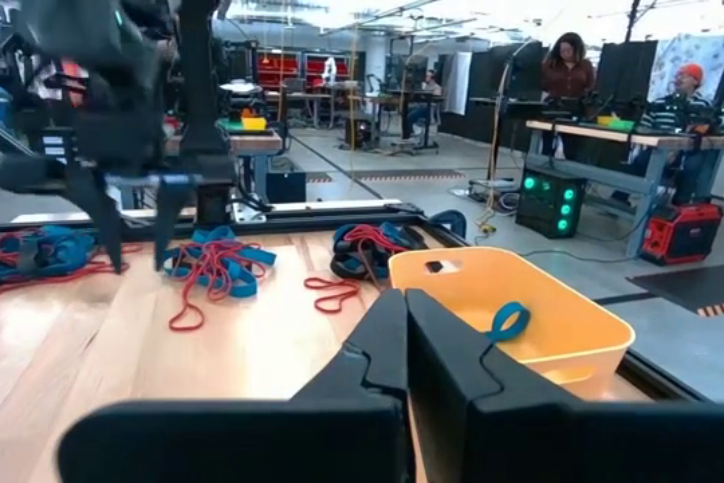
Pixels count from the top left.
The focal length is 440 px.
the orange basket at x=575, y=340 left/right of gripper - right
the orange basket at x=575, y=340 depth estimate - 38.3 cm
